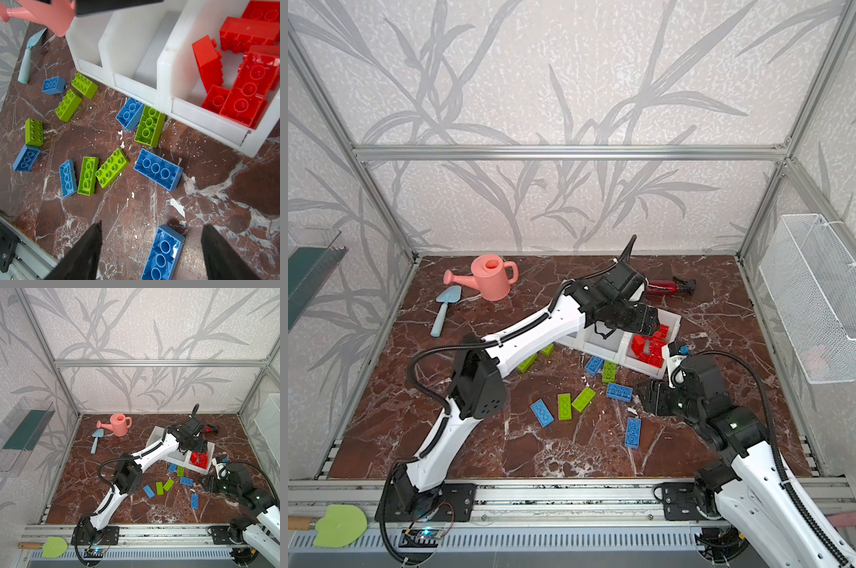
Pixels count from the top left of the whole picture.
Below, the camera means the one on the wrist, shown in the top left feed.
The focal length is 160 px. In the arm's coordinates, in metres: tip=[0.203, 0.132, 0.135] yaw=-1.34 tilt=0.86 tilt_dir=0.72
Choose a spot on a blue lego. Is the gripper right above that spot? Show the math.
Blue lego: pixel (161, 254)
Spot straight below the gripper: (195, 207)
Offset right in the picture ≈ -0.040 m
Offset up in the picture ≈ -0.050 m
Picture right, in the arm's axes = (cos(yaw), sin(yaw)) = (cos(-1.34), sin(-1.34)) = (0.229, -0.973)
Picture up, in the arm's axes = (-sin(yaw), cos(yaw)) = (0.973, 0.229)
Move = offset right * picture right + offset up * picture up = -0.040 * (0.229, -0.973) + (-0.050) * (0.973, 0.229) = (-0.058, 0.027) m
Goal = tip + move = (0.203, 0.132) + (-0.058, 0.027) = (0.145, 0.159) m
Distance to move = sqrt((-0.058)^2 + 0.027^2) = 0.064 m
Lined up (within 0.02 m)? 0.064 >= 0.02, so no
